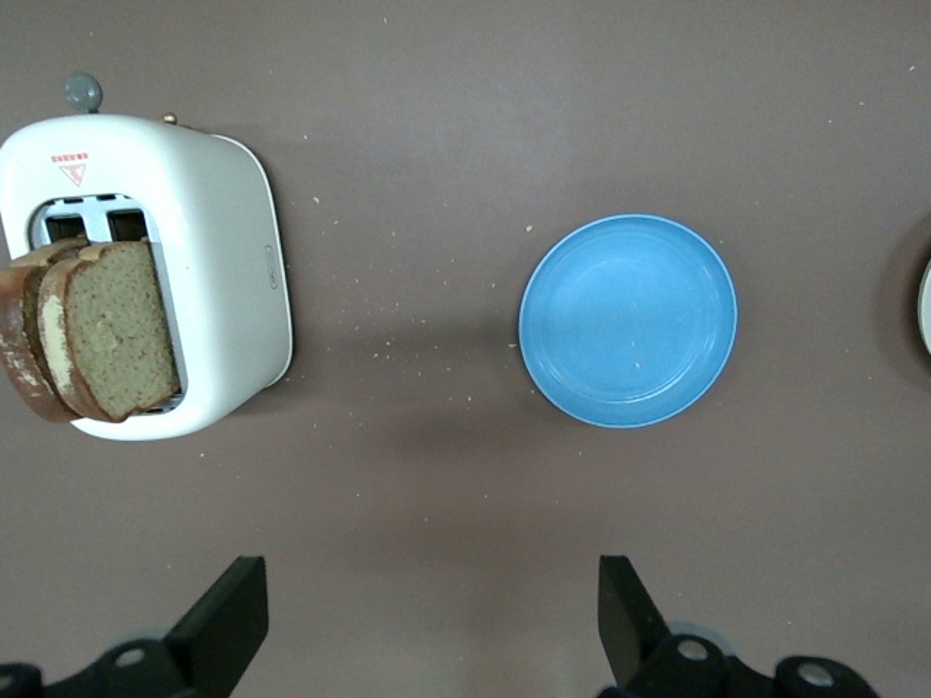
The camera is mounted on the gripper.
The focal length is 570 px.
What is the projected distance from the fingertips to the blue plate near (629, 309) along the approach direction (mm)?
Around 373 millimeters.
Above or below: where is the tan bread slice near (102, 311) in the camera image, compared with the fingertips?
Above.
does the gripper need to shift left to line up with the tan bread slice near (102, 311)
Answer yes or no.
Yes.
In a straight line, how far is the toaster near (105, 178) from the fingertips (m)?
Around 0.345 meters.
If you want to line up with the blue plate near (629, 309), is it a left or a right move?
Right.
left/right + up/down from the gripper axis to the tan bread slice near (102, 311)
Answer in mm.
Left 211 millimeters, up 73 millimeters.
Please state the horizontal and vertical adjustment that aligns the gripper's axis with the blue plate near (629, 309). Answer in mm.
Right 159 millimeters, up 73 millimeters.
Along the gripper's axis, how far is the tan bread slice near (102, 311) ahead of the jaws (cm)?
Around 17.8 centimeters.
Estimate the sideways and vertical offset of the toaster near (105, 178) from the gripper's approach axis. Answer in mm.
Left 225 millimeters, up 158 millimeters.
